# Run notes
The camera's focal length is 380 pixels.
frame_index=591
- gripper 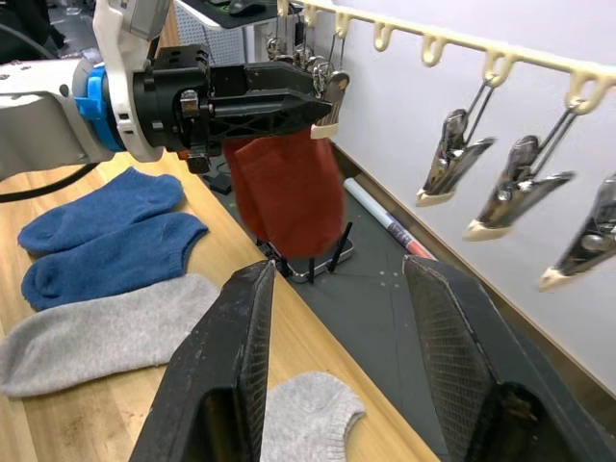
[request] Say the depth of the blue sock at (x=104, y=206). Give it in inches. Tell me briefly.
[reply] 17.8 inches.
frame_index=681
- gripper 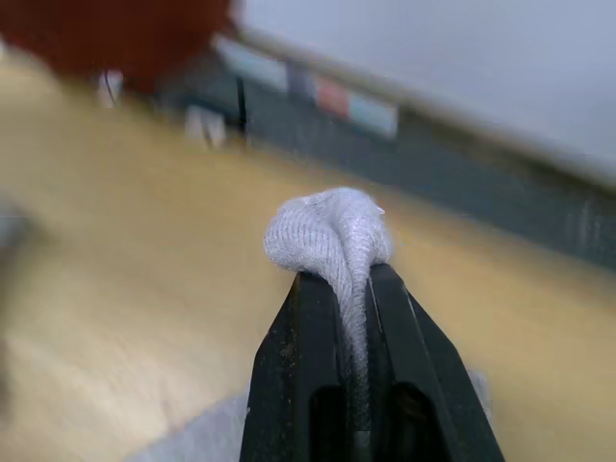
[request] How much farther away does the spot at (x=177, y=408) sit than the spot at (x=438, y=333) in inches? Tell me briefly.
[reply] By about 2.3 inches.
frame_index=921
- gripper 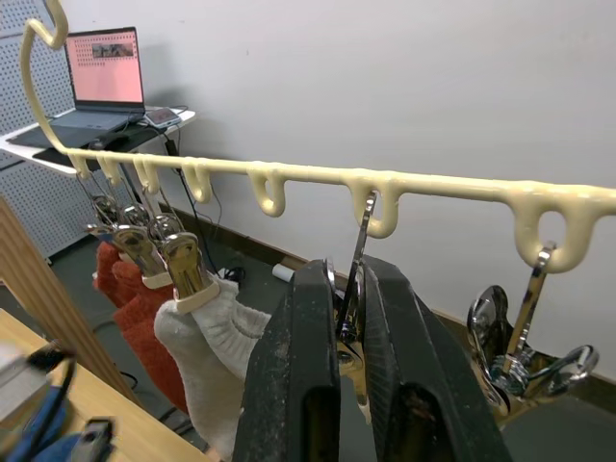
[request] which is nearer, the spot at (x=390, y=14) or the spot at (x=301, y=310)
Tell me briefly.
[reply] Pretty sure it's the spot at (x=301, y=310).
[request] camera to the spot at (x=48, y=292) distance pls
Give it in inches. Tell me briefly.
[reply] 18.8 inches from the camera.
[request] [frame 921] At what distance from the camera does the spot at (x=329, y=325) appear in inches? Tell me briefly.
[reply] Its depth is about 2.7 inches.
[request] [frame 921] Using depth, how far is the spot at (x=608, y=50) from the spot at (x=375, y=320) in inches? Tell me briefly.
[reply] They're about 28.4 inches apart.
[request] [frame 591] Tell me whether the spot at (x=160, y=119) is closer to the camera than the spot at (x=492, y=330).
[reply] no
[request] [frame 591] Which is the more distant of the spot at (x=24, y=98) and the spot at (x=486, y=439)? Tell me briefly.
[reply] The spot at (x=24, y=98).
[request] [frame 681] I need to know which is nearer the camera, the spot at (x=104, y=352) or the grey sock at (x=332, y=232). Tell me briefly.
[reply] The nearer one is the grey sock at (x=332, y=232).
